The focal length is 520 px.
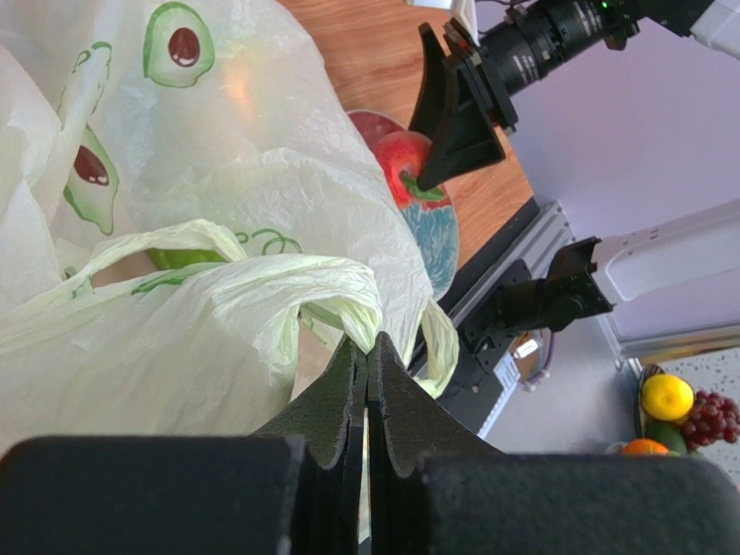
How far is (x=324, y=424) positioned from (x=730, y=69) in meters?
0.820

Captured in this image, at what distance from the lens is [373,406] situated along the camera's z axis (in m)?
0.094

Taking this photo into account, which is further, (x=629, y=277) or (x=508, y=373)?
(x=508, y=373)

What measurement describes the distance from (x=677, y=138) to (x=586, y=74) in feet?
0.526

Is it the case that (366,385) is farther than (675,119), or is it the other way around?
(675,119)

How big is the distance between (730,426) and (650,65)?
58.2cm

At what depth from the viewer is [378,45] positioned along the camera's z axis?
2.108 ft

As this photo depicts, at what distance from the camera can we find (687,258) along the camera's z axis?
0.498m

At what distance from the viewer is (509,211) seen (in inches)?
30.35

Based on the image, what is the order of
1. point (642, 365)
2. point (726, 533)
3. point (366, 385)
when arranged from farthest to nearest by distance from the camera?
1. point (642, 365)
2. point (366, 385)
3. point (726, 533)

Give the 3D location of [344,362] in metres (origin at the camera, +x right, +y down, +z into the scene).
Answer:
(-0.006, 0.019, 0.117)

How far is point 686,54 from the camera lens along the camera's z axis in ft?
2.281

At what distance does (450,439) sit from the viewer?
0.078 m

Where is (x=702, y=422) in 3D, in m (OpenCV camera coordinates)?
(0.543, 0.237, 0.839)

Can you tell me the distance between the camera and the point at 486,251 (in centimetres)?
71.8

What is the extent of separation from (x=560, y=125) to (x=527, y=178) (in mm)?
108

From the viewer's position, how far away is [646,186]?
0.802 m

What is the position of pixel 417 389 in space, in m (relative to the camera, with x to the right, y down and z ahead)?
(0.009, 0.022, 0.101)

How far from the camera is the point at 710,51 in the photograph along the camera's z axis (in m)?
0.678

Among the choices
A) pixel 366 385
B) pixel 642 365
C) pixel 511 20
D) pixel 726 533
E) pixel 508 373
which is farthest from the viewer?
pixel 642 365

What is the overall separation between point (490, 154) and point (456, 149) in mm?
31

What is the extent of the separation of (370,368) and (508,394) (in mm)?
574

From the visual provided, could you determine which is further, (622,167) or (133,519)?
(622,167)
